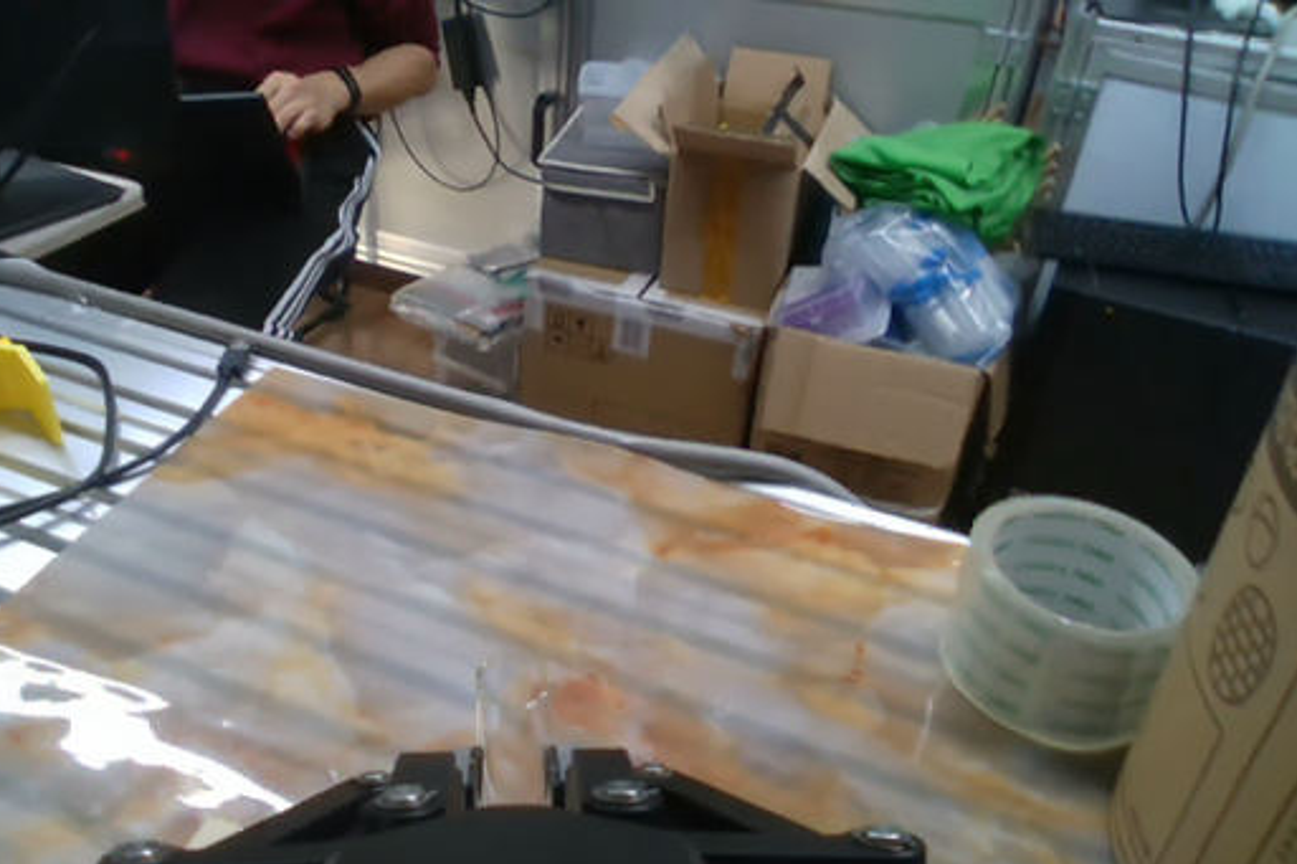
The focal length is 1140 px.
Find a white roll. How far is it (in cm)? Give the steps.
Position in the image: (1075, 578)
Edges: (1018, 731), (1103, 508)
Size in pixels = √((1103 − 1018)² + (731 − 508)²) = 239 px
True size ≈ 10.9 cm
Depth = focal length × true size ÷ size in pixels = 1140 × 10.9 ÷ 239 = 52.0 cm
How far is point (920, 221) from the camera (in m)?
1.561
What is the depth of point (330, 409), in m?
0.664
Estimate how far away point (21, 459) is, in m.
0.613
